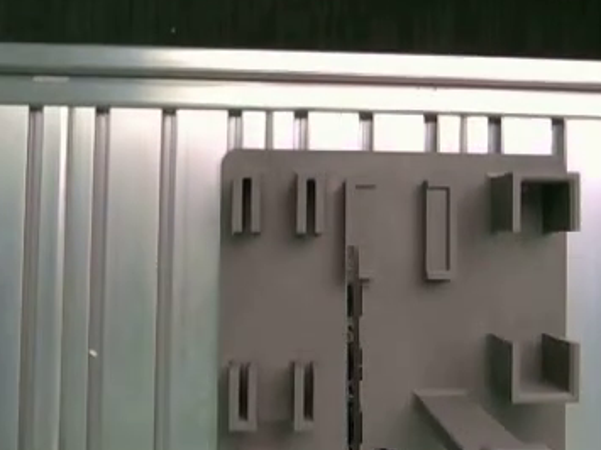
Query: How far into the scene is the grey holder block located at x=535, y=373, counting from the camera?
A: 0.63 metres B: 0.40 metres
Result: B
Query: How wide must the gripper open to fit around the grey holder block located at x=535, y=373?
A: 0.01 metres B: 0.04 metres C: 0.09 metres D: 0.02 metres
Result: B
